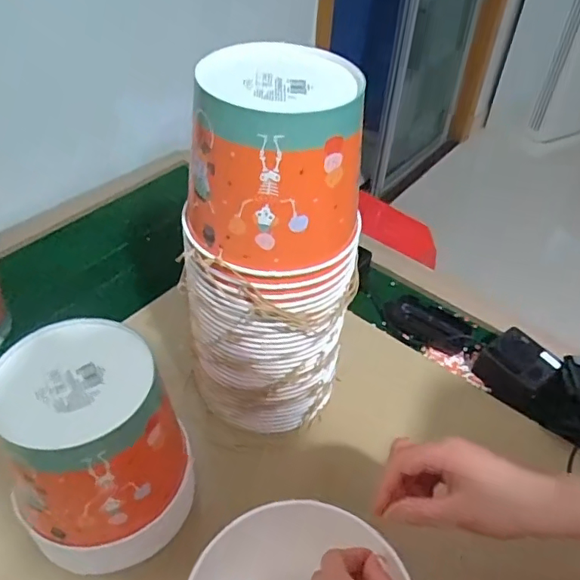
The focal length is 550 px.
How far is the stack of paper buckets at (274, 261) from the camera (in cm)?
54.8
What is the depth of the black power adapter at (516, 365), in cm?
69.8
